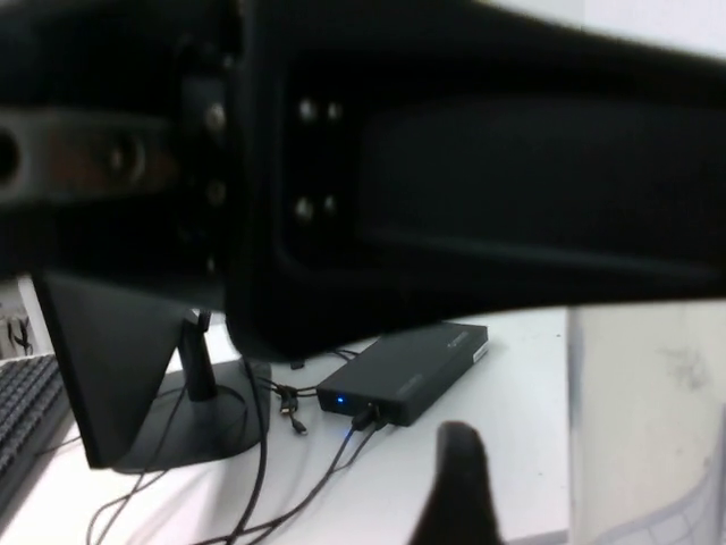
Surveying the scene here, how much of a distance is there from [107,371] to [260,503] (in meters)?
0.161

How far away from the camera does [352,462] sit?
583 mm

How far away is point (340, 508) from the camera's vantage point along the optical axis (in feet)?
1.730

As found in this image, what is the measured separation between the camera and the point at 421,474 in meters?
0.551

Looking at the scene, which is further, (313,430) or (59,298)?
(313,430)

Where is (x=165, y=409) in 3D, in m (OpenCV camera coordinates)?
(-0.204, 0.140, 0.744)

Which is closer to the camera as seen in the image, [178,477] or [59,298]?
[59,298]

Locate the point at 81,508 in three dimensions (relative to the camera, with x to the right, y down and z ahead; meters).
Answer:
(-0.233, 0.195, 0.592)

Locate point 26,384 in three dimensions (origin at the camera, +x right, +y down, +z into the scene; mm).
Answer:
(-414, 132, 876)

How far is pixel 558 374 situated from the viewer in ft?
2.200

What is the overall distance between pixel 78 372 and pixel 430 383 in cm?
31.5

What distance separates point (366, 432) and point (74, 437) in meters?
0.320

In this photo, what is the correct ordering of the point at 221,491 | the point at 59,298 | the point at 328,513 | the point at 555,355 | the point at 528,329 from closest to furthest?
the point at 59,298 < the point at 328,513 < the point at 221,491 < the point at 555,355 < the point at 528,329

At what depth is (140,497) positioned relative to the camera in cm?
59.0

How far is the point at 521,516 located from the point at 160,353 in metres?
0.380

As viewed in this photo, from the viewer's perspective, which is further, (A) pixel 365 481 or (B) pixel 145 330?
(B) pixel 145 330

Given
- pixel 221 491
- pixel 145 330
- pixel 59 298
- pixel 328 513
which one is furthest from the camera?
pixel 145 330

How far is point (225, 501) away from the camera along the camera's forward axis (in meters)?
0.564

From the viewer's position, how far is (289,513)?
530mm

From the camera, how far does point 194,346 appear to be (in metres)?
0.750

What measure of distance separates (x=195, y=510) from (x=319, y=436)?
0.428 feet

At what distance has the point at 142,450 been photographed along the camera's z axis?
666mm

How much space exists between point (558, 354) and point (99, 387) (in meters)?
0.445
